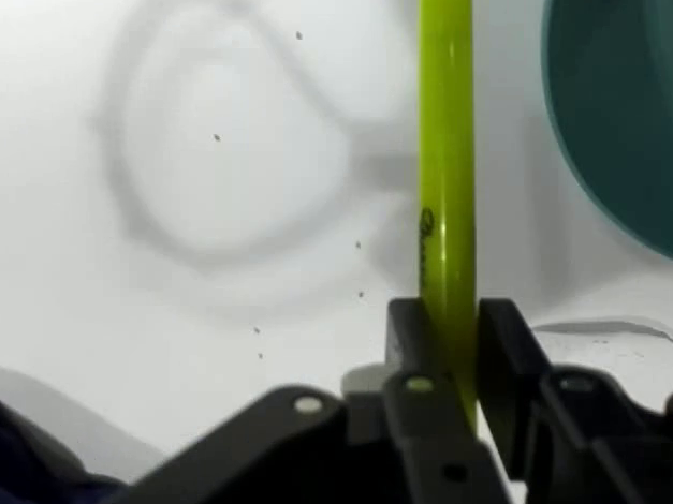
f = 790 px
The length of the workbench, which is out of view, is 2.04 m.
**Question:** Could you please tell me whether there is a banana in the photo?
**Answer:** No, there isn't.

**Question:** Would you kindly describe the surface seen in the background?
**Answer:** A pale white surface with small dark specks

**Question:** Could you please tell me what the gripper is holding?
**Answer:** A shiny yellow-green stick, possibly a pen

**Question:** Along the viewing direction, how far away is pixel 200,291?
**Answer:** about 36.2 centimetres

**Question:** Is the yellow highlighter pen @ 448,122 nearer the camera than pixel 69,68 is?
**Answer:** yes

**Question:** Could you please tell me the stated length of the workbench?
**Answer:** 2.04 m

